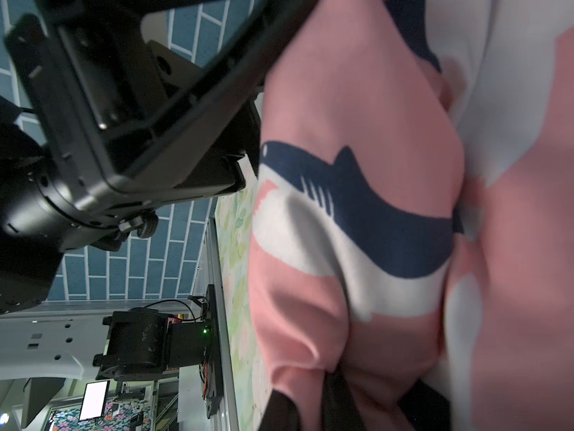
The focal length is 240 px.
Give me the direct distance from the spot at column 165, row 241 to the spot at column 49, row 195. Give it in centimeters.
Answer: 59.0 cm
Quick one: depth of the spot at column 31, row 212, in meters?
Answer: 0.143 m
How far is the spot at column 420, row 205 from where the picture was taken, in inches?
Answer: 2.6 in
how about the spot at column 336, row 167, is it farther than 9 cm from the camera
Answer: no
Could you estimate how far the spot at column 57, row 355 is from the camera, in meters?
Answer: 0.312 m
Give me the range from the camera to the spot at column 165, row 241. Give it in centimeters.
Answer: 68.3 cm
